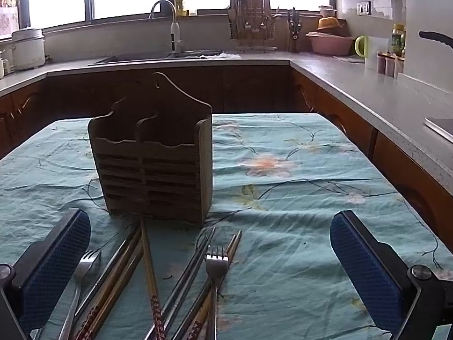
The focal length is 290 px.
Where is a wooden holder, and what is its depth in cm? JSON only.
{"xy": [151, 147], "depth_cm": 32.7}
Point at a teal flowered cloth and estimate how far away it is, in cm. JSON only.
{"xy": [300, 339], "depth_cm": 19.0}
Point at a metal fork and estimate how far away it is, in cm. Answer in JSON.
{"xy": [216, 261], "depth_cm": 27.6}
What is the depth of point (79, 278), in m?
0.261
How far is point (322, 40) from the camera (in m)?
1.667
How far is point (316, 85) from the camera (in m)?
1.052
